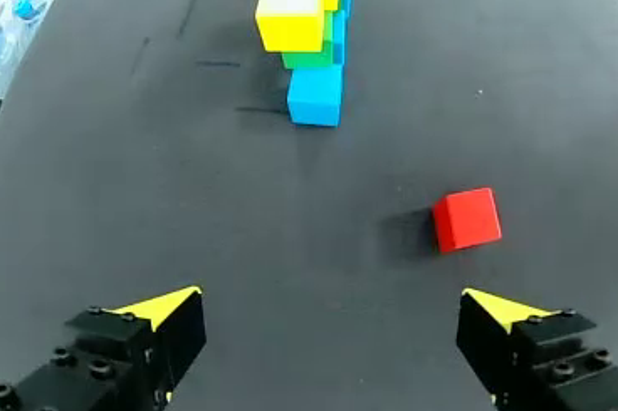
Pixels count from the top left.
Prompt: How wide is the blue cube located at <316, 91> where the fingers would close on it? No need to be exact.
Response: approximately 0.03 metres

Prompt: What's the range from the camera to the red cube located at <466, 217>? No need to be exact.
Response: approximately 0.19 metres

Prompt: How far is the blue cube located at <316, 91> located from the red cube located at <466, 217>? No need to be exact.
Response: approximately 0.11 metres

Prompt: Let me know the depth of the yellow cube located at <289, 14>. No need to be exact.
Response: approximately 0.16 metres

